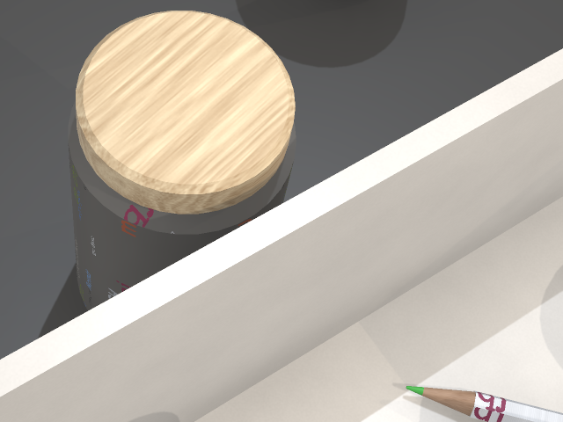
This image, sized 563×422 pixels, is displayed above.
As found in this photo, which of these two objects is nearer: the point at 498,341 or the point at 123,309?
the point at 123,309

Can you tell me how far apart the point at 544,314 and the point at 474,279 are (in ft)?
0.091

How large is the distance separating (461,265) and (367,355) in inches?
2.03

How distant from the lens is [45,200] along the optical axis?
44.4 centimetres

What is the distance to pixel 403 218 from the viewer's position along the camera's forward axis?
0.363 m

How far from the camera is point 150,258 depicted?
350 mm

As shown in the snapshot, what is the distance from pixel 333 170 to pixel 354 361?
0.079 metres

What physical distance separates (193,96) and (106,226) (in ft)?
0.150

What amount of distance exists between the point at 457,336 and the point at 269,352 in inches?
3.05

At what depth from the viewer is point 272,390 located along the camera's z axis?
0.416 metres

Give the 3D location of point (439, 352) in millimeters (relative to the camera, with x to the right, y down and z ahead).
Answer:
(56, 50, 430)

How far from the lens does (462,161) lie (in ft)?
1.157

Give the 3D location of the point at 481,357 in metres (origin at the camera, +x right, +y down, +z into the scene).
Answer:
(0.071, 0.052, 0.432)

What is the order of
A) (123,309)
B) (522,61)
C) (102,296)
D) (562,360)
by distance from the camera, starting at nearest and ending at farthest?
1. (123,309)
2. (102,296)
3. (562,360)
4. (522,61)

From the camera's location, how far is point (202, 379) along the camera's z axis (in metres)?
0.373

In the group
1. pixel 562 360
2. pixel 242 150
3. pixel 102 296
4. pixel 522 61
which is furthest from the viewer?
pixel 522 61

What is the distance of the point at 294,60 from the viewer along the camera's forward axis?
48.6cm

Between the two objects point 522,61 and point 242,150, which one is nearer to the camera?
point 242,150

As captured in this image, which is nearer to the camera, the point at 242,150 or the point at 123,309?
the point at 123,309

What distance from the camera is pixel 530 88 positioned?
1.128 feet

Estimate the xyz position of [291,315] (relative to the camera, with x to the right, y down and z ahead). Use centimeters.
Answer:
(0.3, 3.2, 37.5)

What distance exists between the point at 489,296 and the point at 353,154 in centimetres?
7.6

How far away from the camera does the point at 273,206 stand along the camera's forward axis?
0.350m
